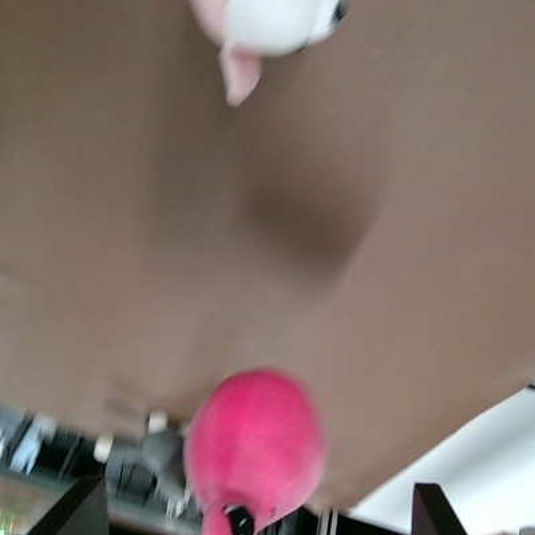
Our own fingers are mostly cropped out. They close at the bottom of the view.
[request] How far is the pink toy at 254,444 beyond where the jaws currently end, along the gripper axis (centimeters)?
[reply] 24.5 centimeters
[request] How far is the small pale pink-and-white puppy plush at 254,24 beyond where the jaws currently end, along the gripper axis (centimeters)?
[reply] 20.2 centimeters
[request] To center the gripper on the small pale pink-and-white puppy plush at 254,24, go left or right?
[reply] left
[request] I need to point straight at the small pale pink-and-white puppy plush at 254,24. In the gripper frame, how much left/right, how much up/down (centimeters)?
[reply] left by 1.5 centimeters, up by 24.1 centimeters
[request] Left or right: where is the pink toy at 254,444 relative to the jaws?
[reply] left
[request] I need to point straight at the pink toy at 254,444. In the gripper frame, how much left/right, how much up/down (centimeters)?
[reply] left by 2.0 centimeters, down by 6.1 centimeters
